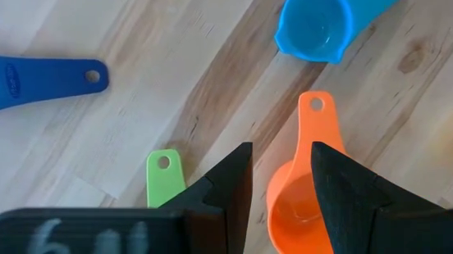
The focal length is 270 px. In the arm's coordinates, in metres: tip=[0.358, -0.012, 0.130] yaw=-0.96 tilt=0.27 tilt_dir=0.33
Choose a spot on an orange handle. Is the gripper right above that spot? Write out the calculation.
Orange handle: at (317, 119)
Where the gripper would land: (261, 115)
Error right in the image ≈ 0.041 m
Error up in the image ≈ 0.002 m
Image right, in the arm's axes = (cos(yaw), sin(yaw)) = (cos(-0.96), sin(-0.96)) = (0.574, -0.819)
Image up, in the arm's axes = (-sin(yaw), cos(yaw)) = (0.819, 0.574)
Move = error right · image right + error up · image up = 0.041 · (0.574, -0.819) + 0.002 · (0.819, 0.574) = (0.025, -0.032) m
New position = tip + move = (0.358, -0.012) + (0.025, -0.032) = (0.383, -0.044) m
Length of the move = √(0.025² + (-0.032)²) = 0.041 m
Lined up (within 0.02 m)? 0.041 ≥ 0.02, so no
